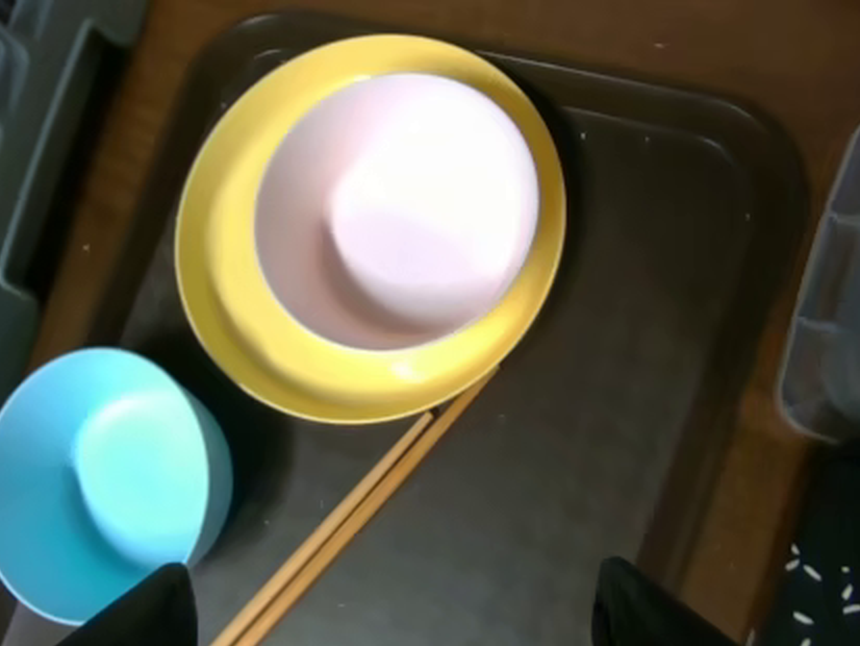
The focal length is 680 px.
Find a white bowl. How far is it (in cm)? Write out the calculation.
Pixel: (398, 194)
Opposite edges: (257, 211), (538, 211)
Apparent span = 538 - 257 = 281 px
Actual span ~ 12.0 cm
Depth = focal length * actual span / apparent span = 680 * 12.0 / 281 = 29.0 cm
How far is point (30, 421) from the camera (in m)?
0.318
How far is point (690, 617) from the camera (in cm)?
7.3
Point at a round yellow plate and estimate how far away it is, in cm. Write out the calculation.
Pixel: (325, 382)
Opposite edges: (178, 229), (563, 229)
Apparent span = 563 - 178 = 385 px
Actual span ~ 18.4 cm
Depth = focal length * actual span / apparent span = 680 * 18.4 / 385 = 32.5 cm
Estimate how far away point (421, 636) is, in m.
0.294
